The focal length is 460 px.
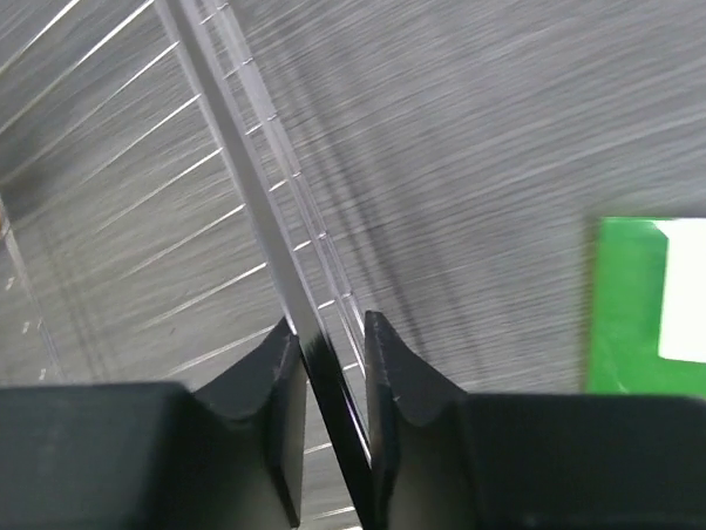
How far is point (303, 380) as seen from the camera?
129 millimetres

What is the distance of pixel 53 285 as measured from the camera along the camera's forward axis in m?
0.306

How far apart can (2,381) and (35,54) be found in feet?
0.764

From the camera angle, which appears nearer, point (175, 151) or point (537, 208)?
point (537, 208)

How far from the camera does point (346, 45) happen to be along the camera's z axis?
222 millimetres

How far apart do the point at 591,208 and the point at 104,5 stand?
29.4 centimetres

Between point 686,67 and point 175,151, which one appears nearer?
point 686,67

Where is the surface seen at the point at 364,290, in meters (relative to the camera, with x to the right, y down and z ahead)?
(0.005, 0.012, 0.227)

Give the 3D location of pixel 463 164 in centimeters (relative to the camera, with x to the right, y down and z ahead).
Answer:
(5.0, -4.5, 20.7)

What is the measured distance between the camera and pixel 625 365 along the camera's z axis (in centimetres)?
17.9

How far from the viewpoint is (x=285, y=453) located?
0.097 m

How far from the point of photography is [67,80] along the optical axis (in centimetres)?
28.8

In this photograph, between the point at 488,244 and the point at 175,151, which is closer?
the point at 488,244

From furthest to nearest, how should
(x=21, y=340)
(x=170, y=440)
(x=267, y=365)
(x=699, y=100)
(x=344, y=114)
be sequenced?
1. (x=21, y=340)
2. (x=344, y=114)
3. (x=699, y=100)
4. (x=267, y=365)
5. (x=170, y=440)

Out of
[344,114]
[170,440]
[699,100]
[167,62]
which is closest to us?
[170,440]

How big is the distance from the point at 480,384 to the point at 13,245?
32.4 cm

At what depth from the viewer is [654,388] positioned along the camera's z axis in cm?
17.6

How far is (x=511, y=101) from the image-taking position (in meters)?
0.198

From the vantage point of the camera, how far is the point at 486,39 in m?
0.200

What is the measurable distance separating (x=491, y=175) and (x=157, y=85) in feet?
0.642

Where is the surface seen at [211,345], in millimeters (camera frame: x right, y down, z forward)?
(-81, 46, 263)

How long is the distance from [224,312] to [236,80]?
127 millimetres
